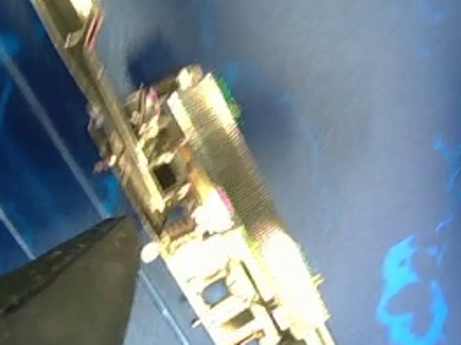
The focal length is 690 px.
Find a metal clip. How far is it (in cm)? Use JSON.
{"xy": [197, 203], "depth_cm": 15.7}
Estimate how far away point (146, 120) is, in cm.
15.2
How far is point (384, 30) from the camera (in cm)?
18.4
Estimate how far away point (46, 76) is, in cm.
15.0
